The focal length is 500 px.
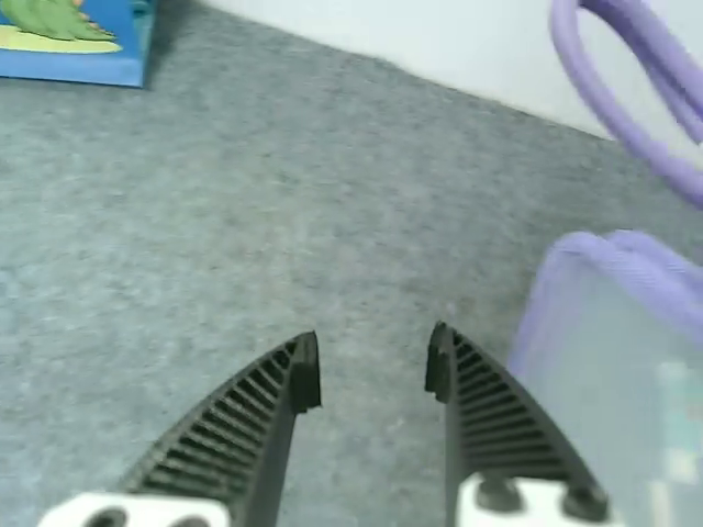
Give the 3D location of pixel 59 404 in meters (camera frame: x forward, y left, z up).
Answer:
(0.302, 0.170, -0.088)

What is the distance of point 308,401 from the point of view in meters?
0.121

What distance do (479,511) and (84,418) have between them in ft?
0.970

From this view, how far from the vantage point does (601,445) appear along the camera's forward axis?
331 millimetres

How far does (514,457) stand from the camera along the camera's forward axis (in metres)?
0.084

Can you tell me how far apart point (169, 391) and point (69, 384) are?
0.059 m

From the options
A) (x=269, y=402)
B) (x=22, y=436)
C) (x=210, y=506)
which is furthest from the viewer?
(x=22, y=436)

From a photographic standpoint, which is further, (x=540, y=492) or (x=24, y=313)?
(x=24, y=313)

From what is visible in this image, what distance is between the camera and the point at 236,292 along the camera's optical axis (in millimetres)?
337

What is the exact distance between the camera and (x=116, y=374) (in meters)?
0.310

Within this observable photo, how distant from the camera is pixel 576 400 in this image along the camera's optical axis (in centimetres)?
33.7

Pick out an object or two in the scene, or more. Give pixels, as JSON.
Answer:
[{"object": "pouch", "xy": [615, 374]}, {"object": "box", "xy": [77, 37]}]

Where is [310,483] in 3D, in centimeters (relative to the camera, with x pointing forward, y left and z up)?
(31.6, 2.0, -14.2)

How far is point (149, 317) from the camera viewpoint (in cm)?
32.2

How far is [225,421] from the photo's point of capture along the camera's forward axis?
95mm

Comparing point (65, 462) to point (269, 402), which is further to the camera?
point (65, 462)

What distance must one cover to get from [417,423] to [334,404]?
0.192 feet

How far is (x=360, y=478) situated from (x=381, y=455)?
2.0cm
